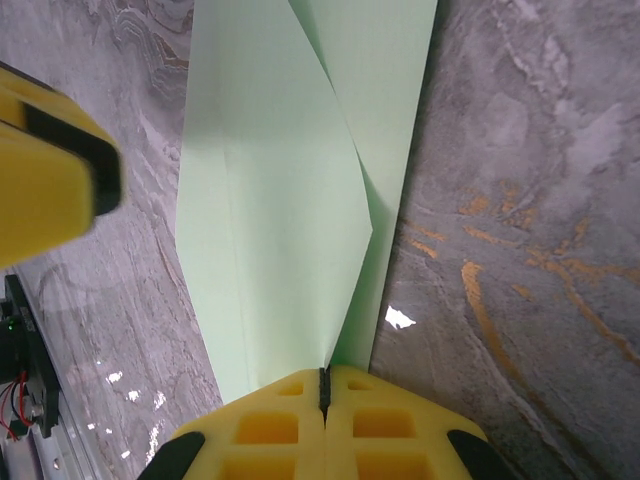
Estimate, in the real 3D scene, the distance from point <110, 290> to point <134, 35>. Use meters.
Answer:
Approx. 0.131 metres
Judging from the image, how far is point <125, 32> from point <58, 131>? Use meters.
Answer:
Approx. 0.115 metres
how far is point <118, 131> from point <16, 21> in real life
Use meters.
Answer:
Approx. 0.247 metres
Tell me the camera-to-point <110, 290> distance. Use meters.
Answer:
Approx. 0.215 metres
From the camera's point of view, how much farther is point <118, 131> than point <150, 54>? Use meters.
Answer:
Approx. 0.032 metres
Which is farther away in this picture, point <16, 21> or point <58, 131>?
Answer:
Point <16, 21>
